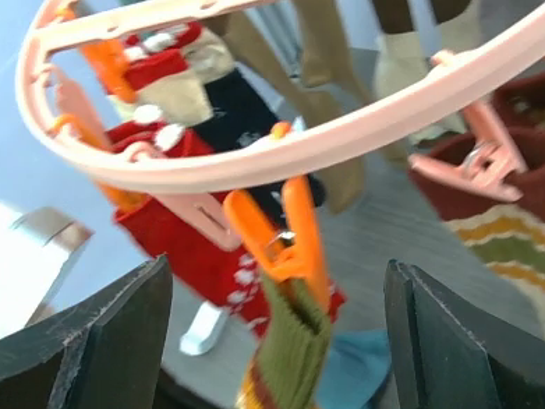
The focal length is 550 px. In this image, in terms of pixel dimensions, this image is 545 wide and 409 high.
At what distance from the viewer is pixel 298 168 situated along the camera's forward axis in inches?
7.06

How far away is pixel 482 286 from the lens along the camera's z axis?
0.532 m

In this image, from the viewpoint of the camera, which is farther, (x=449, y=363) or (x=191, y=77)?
(x=191, y=77)

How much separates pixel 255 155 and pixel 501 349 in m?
0.109

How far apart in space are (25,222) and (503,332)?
17.2cm

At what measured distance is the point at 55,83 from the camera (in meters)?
0.305

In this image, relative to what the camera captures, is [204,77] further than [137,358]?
Yes

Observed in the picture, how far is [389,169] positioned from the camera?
2.157 ft

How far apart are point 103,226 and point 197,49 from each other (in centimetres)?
38.9

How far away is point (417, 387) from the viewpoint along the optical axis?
121 millimetres

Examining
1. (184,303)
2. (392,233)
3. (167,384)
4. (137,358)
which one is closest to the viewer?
(137,358)

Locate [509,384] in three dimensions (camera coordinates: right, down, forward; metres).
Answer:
(0.032, 0.024, 0.071)

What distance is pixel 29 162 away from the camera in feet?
2.065

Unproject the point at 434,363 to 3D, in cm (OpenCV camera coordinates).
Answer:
(3.2, 3.2, 10.8)

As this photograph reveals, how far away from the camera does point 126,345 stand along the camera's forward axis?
111mm

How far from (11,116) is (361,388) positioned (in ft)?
1.520

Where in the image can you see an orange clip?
(283, 235)

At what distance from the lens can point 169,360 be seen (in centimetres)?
65.2
